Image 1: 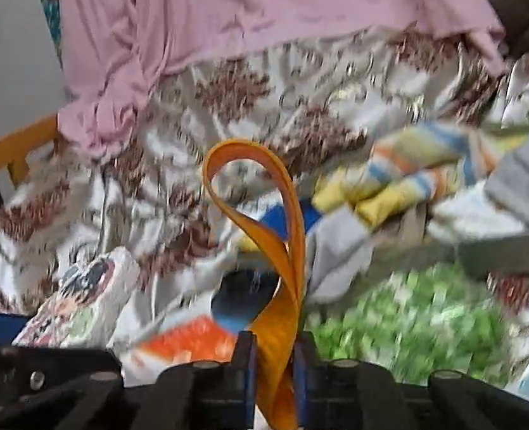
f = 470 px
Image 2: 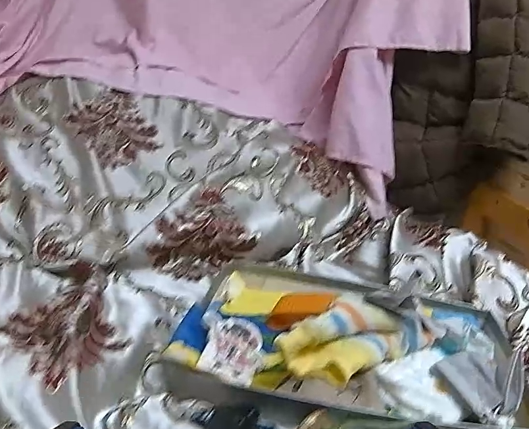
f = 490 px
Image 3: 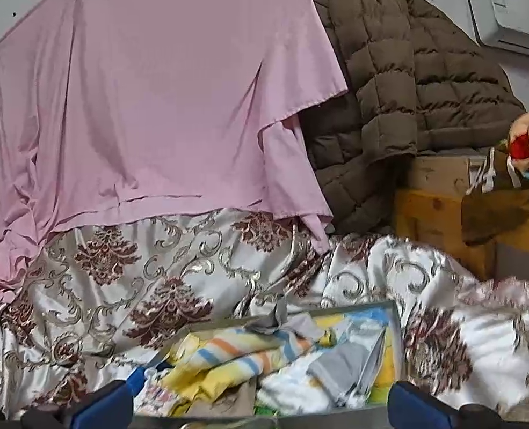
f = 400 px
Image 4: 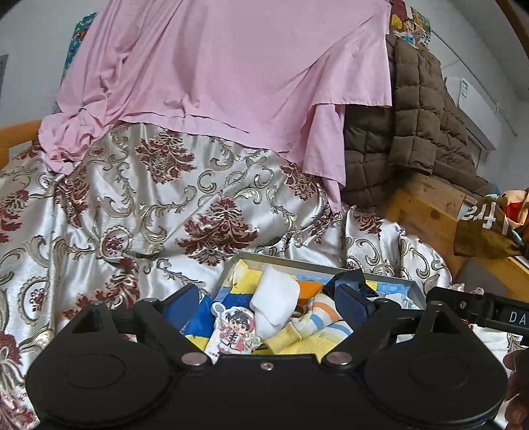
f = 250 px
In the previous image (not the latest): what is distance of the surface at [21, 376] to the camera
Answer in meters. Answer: 0.527 m
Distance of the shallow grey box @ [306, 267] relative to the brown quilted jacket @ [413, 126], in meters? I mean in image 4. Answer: 0.499 m
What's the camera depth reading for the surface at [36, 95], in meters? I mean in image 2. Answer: 0.756 m
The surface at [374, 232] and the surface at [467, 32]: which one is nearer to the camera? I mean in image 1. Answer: the surface at [374, 232]
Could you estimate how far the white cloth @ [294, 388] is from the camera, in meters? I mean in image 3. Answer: 0.402 m
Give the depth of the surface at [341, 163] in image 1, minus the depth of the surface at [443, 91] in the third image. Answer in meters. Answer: -0.208 m
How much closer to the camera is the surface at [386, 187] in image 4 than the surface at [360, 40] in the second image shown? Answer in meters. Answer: 0.217 m
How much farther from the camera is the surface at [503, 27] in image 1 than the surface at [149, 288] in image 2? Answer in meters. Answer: 0.158 m
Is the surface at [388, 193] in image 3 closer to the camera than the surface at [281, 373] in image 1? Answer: nope
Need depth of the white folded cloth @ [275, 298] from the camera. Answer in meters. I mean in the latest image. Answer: 0.322 m
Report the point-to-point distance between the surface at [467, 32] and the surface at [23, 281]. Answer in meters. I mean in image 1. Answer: 0.801 m
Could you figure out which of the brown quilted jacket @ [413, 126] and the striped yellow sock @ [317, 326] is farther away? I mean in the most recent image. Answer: the brown quilted jacket
